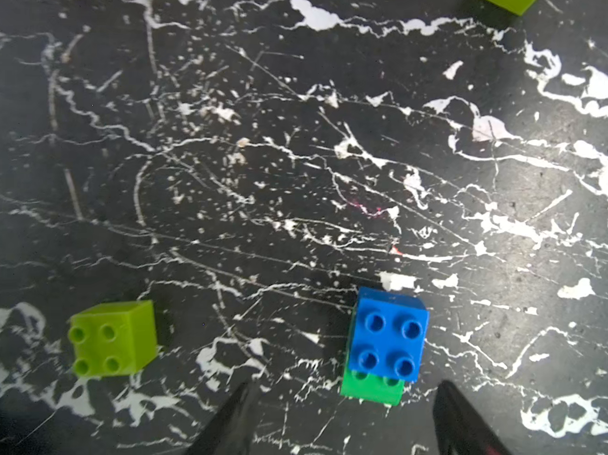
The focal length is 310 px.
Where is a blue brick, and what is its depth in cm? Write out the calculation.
Position in the image: (389, 334)
Edge pixels: (353, 328), (423, 341)
Size in the image = √((423 - 353)² + (341 - 328)²) = 71 px
Real size ≈ 3.1 cm
Depth = focal length × real size / size in the image = 310 × 3.1 / 71 = 13.5 cm
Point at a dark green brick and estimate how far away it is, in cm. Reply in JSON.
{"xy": [371, 386], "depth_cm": 15.9}
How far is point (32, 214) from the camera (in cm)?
17.7
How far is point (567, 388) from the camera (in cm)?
17.8
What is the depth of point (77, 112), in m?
0.172
